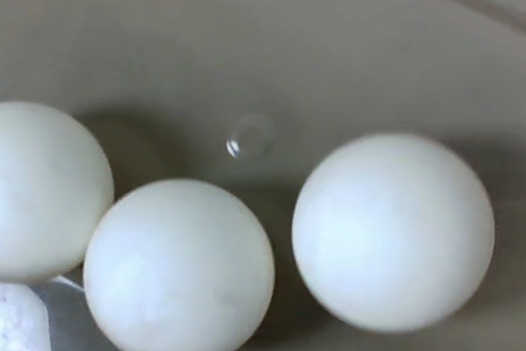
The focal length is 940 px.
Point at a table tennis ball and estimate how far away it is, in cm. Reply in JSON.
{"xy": [392, 215], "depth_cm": 17.1}
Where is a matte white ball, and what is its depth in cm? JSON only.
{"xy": [179, 259], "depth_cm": 18.2}
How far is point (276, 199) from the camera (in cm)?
21.5
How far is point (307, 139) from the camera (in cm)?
21.3
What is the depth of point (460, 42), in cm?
20.6
